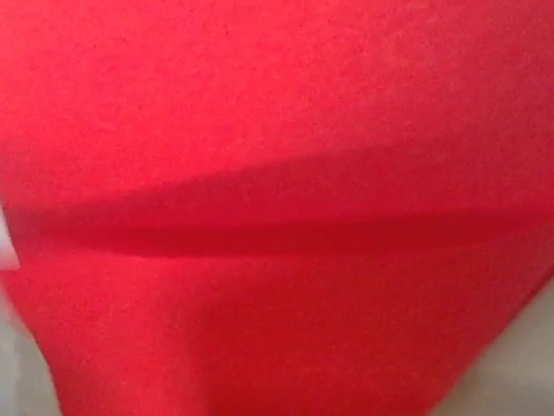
[request] Find the depth of point (54,312). (Unit: centimeters)
[reply] Roughly 10.6 centimetres
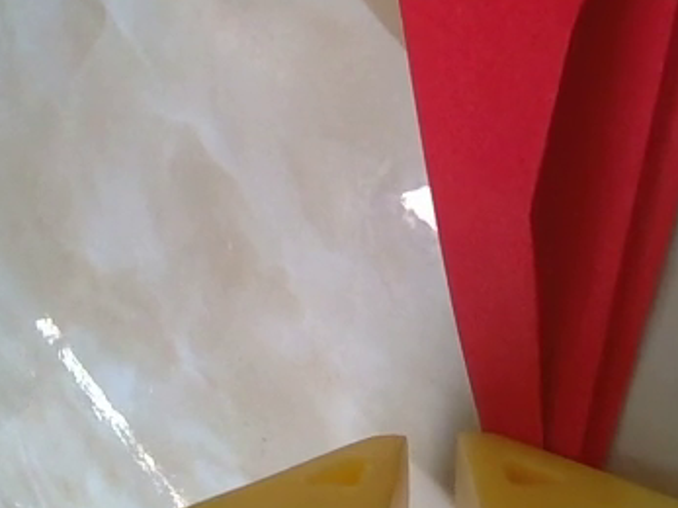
[request] Find the depth of point (188,20). (Unit: centimeters)
[reply] Roughly 11.0 centimetres
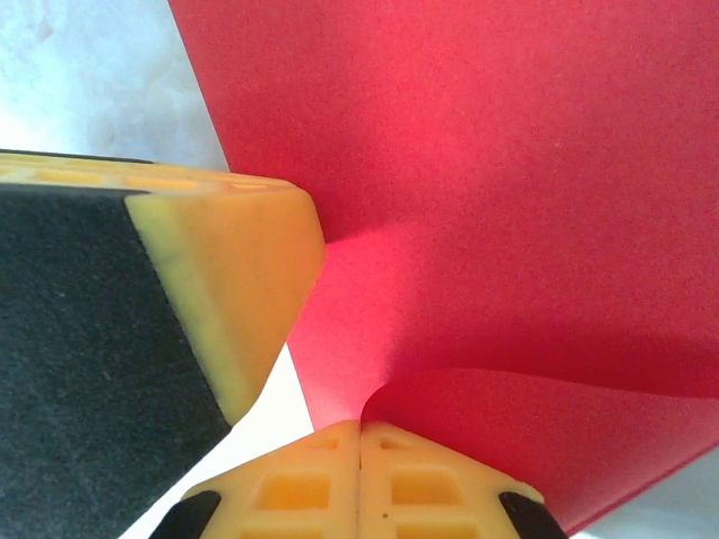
[request] Find the depth of point (441,280). (Unit: centimeters)
[reply] Roughly 8.1 centimetres
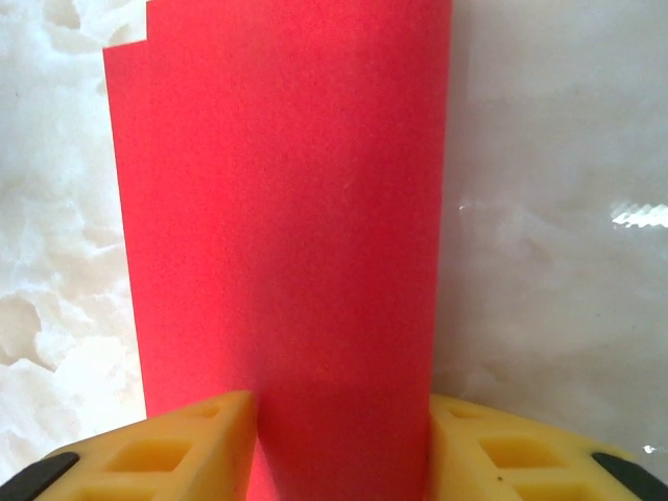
[request] Find the depth of point (478,263). (Unit: centimeters)
[reply] Roughly 8.2 centimetres
